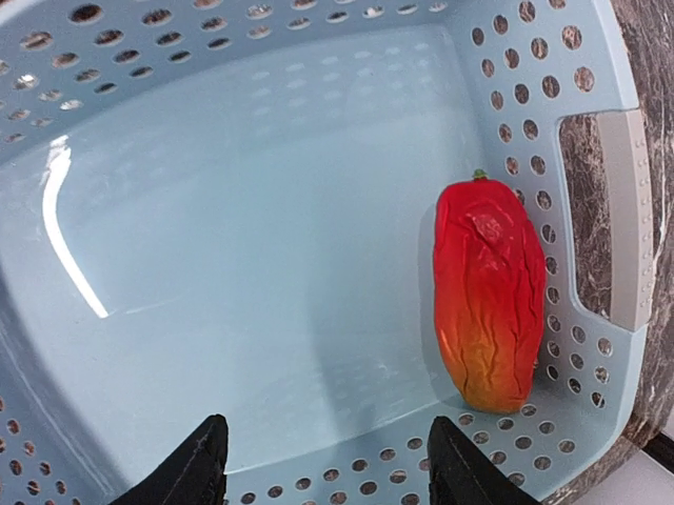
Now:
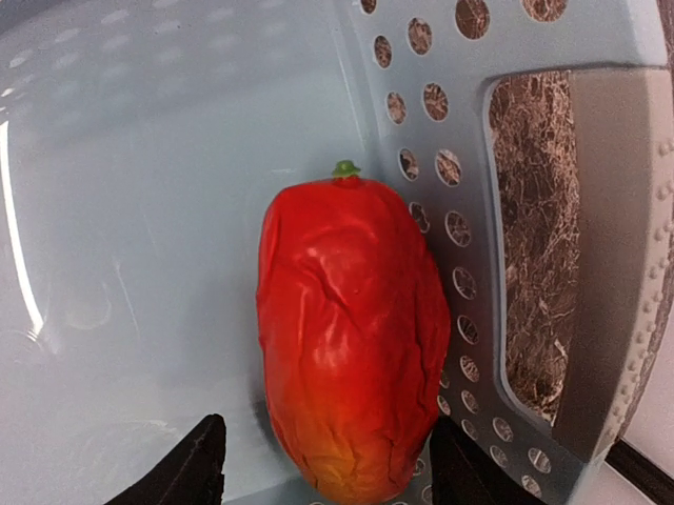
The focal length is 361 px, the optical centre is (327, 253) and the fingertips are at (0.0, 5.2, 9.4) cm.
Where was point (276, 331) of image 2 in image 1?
[449, 263]
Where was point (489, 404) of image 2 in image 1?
[567, 319]
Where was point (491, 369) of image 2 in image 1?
[568, 290]
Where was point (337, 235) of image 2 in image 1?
[482, 203]
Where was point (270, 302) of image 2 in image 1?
[445, 247]
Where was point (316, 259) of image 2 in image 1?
[470, 218]
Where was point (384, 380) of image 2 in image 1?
[511, 287]
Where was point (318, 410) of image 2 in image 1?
[473, 307]
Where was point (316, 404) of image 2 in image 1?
[473, 303]
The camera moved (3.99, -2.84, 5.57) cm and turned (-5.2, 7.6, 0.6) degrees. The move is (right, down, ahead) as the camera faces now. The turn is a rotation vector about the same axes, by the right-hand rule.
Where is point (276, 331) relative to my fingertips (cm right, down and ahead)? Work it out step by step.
In image 1: (449, 263)
Lens distortion: small
Without the rotation = (449, 263) rotated by (5.2, -7.6, -0.6) degrees = (398, 229)
Shift in x = 398 - 276 = 122 px
Pixels from centre = 398 - 327 = 71 px
Depth = (focal length * move right - pixels from centre * move ahead) / shift = (361 * 3.99 - 71 * 5.57) / 122 = (1440.39 - 395.47) / 122 = 1044.92 / 122 = 8.6 cm
Right of the camera = (x - centre x) * depth / focal length = (276 - 327) * 8.6 / 361 = -1.2 cm
Down from the camera = (y - centre y) * depth / focal length = (331 - 253) * 8.6 / 361 = 1.9 cm
Offset = (right, down, depth) - fingertips = (-1.2, 1.9, 8.6) - (0.0, 5.2, 9.4) = (-1.2, -3.3, -0.8) cm
Would closing now pinch that exact spot? no
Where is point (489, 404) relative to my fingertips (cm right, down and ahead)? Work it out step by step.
In image 1: (567, 319)
Lens distortion: large, but it mostly cancels out here
Without the rotation = (567, 319) rotated by (5.2, -7.6, -0.6) degrees = (501, 280)
Shift in y = 280 - 404 = -124 px
Pixels from centre = 280 - 253 = 27 px
Depth = (focal length * move down - pixels from centre * move ahead) / shift = (361 * (-2.84) - 27 * 5.57) / (-124) = (-1025.24 - 150.39) / (-124) = -1175.63 / (-124) = 9.5 cm
Right of the camera: about 4.9 cm
Down from the camera: about 4.6 cm
Offset = (right, down, depth) - fingertips = (4.9, 4.6, 9.5) - (0.0, 5.2, 9.4) = (4.9, -0.6, 0.1) cm
Would closing now pinch that exact spot? maybe
